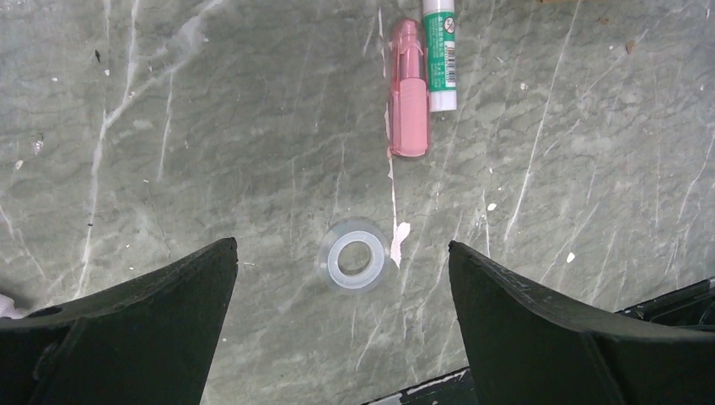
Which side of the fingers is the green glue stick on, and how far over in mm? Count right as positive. 58
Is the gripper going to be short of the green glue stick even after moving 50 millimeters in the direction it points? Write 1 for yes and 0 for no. 1
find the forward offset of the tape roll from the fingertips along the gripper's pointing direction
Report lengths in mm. 63
